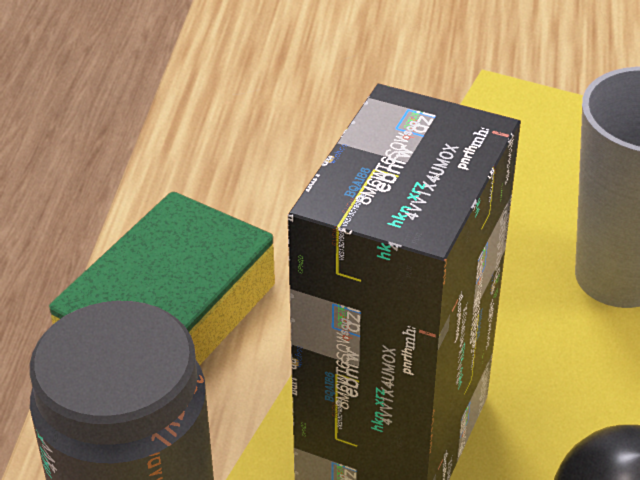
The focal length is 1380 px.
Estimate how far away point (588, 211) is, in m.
0.68
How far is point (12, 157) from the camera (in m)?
2.05
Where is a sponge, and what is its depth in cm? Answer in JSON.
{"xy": [182, 270], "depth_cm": 67.6}
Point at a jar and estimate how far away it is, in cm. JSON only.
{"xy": [120, 397], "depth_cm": 46.9}
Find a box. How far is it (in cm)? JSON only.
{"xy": [398, 288], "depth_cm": 50.7}
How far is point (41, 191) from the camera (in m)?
1.99
